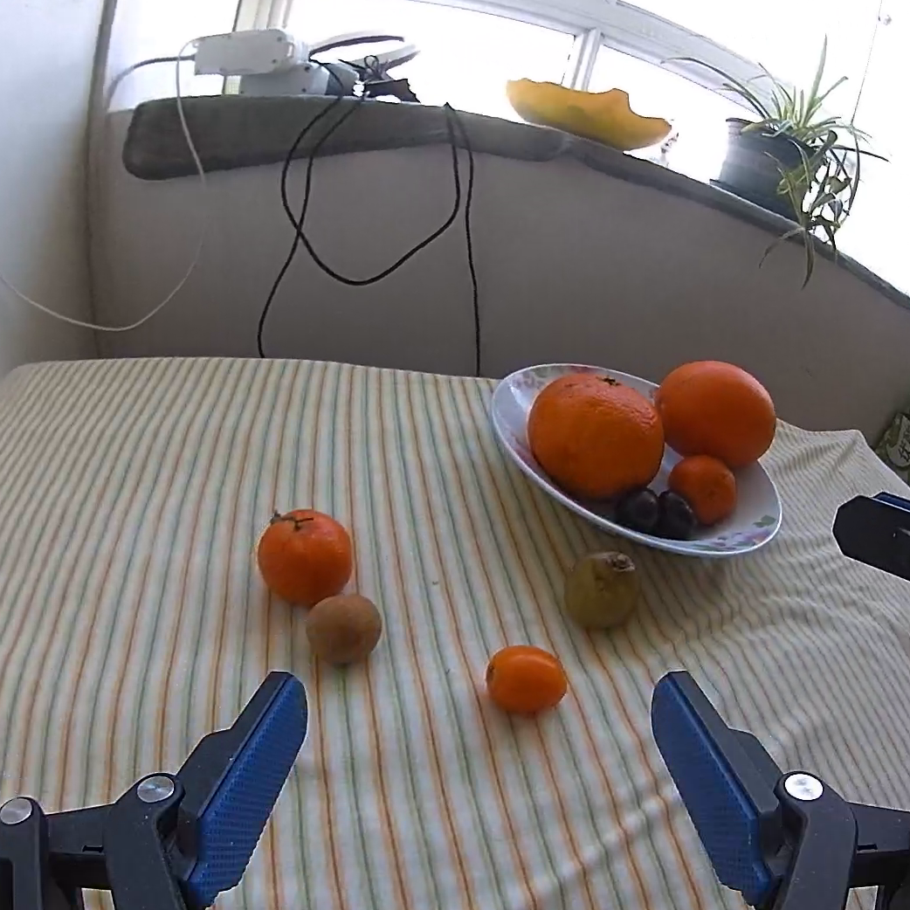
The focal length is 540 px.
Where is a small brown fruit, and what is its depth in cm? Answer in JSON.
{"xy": [341, 626], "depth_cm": 17.8}
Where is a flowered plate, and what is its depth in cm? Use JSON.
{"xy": [754, 524], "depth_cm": 26.8}
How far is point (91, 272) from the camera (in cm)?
38.9
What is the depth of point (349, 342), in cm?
51.9
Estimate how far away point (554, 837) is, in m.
0.153
